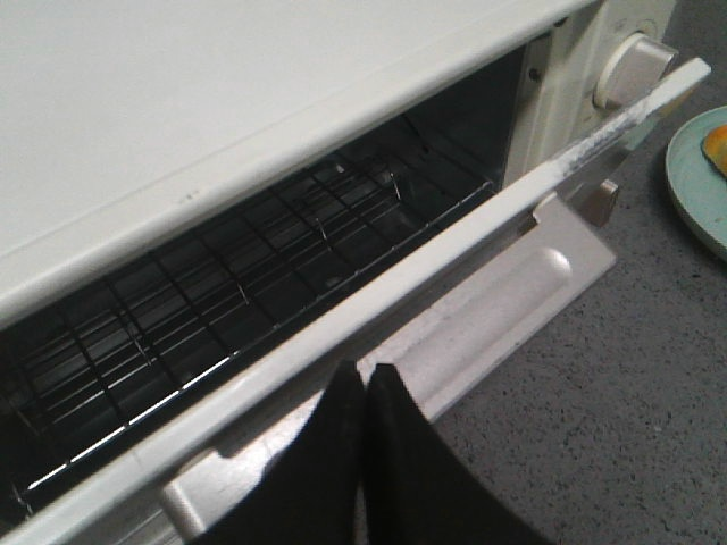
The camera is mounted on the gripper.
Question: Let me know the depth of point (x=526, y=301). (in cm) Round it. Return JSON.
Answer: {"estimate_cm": 17}

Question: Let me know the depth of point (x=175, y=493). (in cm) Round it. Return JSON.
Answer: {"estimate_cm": 13}

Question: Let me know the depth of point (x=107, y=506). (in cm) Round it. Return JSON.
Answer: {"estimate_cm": 12}

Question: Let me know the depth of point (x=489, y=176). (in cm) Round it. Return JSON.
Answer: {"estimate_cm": 30}

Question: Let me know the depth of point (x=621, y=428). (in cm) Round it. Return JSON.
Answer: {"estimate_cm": 28}

